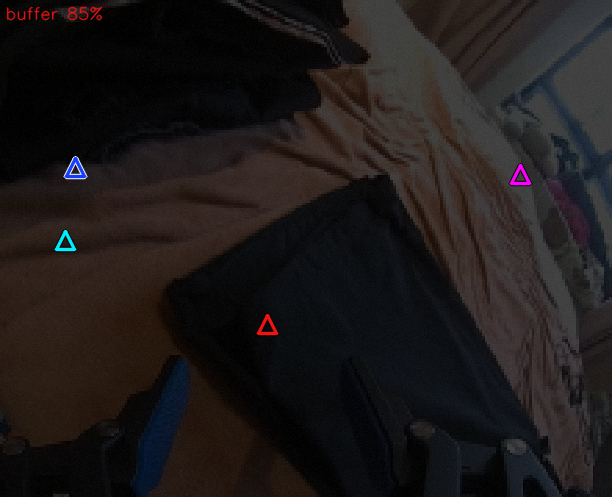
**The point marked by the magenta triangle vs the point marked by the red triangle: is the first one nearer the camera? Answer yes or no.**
No

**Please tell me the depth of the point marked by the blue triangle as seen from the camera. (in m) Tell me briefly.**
Depth: 0.131 m.

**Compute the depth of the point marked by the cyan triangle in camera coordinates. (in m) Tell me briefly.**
0.112 m from the camera.

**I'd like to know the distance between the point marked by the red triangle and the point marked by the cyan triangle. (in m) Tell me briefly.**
Roughly 0.096 m in a straight line.

